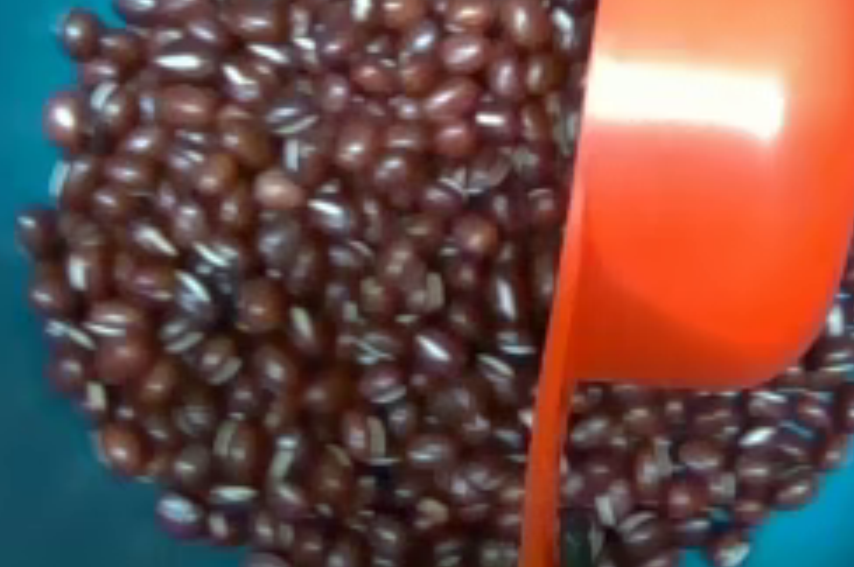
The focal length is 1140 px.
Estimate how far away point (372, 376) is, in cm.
15.3
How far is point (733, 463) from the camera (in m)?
0.17
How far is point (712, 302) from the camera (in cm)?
11.9
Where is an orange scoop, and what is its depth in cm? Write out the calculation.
Pixel: (740, 22)
Edges: (567, 222), (840, 265)
Span in pixels = sqrt((840 - 567)^2 + (265 - 222)^2) = 276 px
Physical span ≈ 3.0 cm
Distance = focal length * physical span / span in pixels = 1140 * 3.0 / 276 = 12.4 cm
